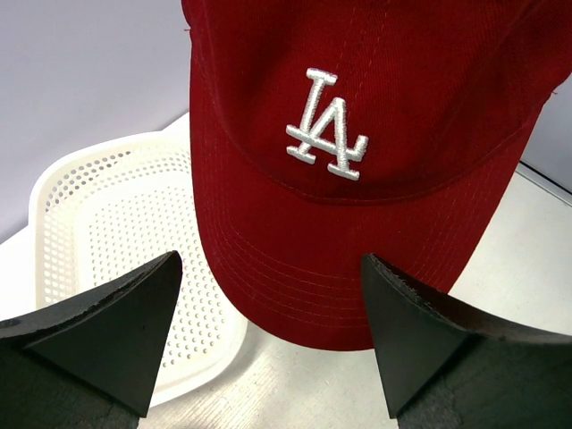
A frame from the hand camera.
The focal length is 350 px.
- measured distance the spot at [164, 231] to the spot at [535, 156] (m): 0.64
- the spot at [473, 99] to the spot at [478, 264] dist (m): 0.46
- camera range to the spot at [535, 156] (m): 0.60
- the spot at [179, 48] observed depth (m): 0.55
